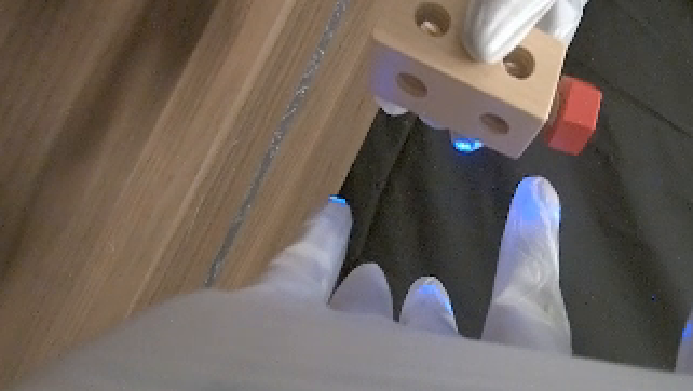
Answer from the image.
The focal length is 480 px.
Question: Say the depth of pixel (264, 100).
A: 57.4 cm
B: 38.9 cm
Answer: B

Question: what's the real distance pixel (631, 68) to pixel (212, 83)
A: 34.6 cm
B: 20.2 cm
C: 59.3 cm
Answer: C

Question: In this picture, how far from the camera is pixel (430, 197)?
A: 139.2 cm
B: 66.1 cm
Answer: B

Question: Distance between pixel (141, 160) and pixel (264, 100) please
A: 7.1 cm
B: 11.3 cm
Answer: B

Question: Tell me how far into the scene pixel (212, 83) sits, measured from the camera.
A: 32.6 cm
B: 15.0 cm
Answer: A

Question: Estimate the camera's range to pixel (117, 91).
A: 7.1 cm
B: 26.5 cm
C: 13.8 cm
Answer: B

